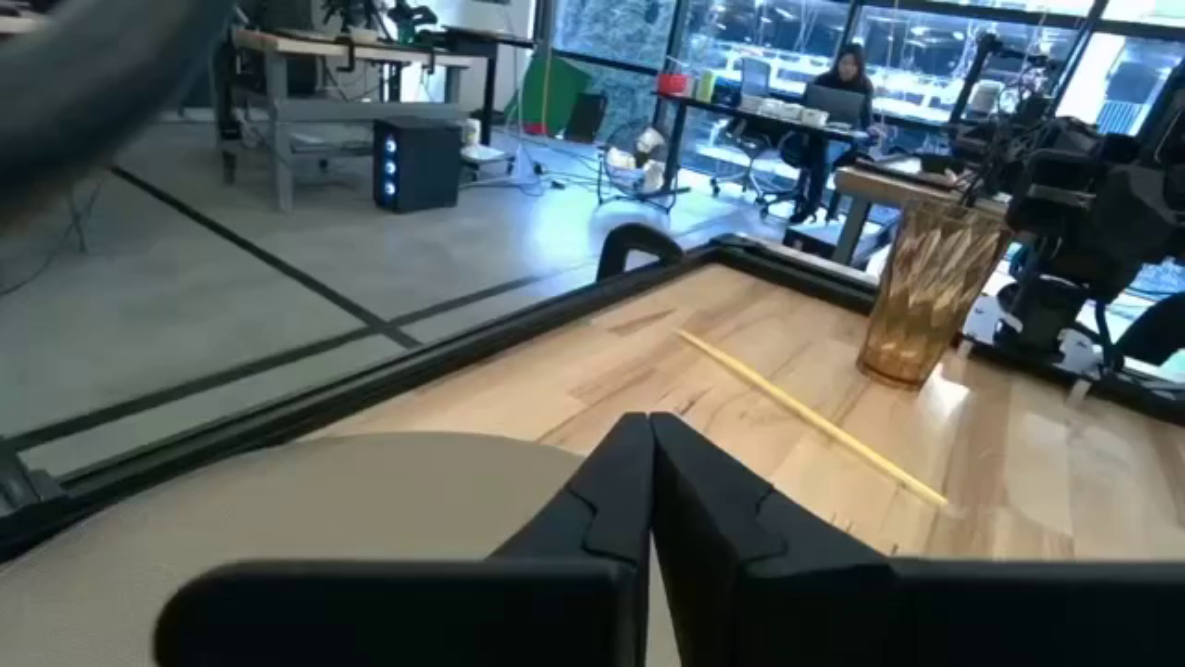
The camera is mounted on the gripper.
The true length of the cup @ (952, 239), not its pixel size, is sixteen centimetres.
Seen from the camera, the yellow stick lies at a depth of fifty-four centimetres.
